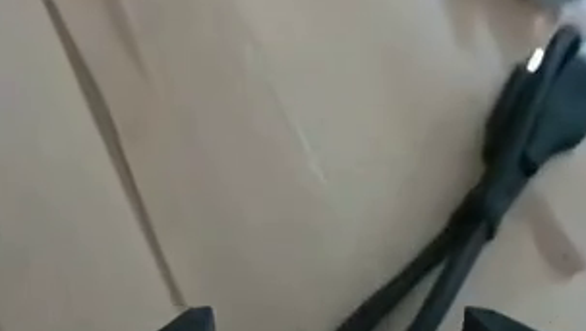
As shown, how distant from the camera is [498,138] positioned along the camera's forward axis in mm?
146

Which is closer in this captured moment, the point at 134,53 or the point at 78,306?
the point at 78,306

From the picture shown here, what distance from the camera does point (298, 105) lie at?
148mm

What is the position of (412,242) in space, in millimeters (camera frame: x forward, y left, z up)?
(132, -25, -16)

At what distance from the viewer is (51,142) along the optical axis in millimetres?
134

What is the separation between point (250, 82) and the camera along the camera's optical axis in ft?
0.489

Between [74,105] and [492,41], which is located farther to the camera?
[492,41]

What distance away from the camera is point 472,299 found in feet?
0.420

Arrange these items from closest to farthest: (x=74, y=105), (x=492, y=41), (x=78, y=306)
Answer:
(x=78, y=306), (x=74, y=105), (x=492, y=41)

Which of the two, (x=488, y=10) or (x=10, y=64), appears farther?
(x=488, y=10)

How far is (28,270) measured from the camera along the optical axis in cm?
11.8

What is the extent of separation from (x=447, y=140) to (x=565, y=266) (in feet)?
0.126

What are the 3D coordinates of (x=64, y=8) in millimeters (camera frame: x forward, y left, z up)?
(151, 53, 36)

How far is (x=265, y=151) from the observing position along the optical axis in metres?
0.140

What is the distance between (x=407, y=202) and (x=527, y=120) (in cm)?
3.2

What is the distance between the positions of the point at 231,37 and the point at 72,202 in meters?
0.055

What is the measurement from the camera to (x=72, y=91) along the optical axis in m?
0.141

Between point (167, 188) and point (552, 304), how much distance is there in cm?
8.4

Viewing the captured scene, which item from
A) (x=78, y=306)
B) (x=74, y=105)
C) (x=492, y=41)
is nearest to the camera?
(x=78, y=306)

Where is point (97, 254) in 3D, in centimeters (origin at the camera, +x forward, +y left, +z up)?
(12.1, 3.8, -1.7)

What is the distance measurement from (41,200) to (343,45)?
79 mm

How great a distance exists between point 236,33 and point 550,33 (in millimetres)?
83

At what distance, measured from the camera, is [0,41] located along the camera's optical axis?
144mm
